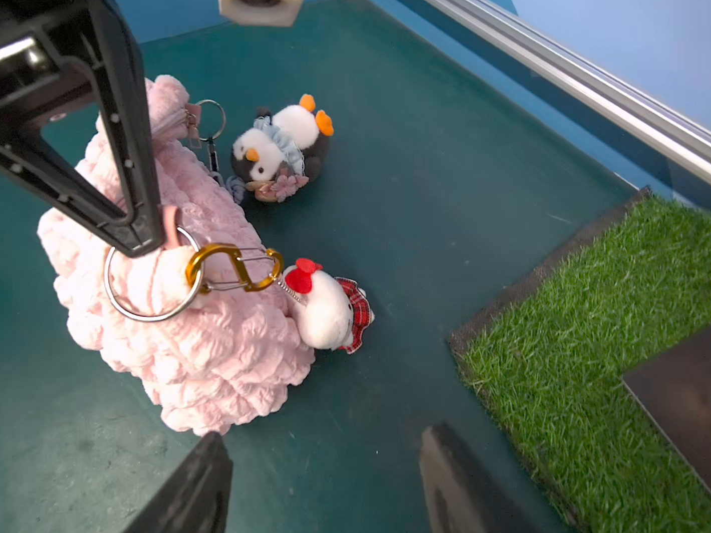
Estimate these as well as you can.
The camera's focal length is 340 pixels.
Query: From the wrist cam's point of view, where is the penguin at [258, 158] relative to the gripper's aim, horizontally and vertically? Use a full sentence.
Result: Aiming the tool tip at the penguin at [258, 158] without moving forward requires 6.1 centimetres left and 2.6 centimetres up.
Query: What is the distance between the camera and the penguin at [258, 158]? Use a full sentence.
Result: Relative to the camera, the penguin at [258, 158] sits at a depth of 34.1 centimetres.
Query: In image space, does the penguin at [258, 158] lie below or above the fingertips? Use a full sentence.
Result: The penguin at [258, 158] appears above the fingertips in the picture.
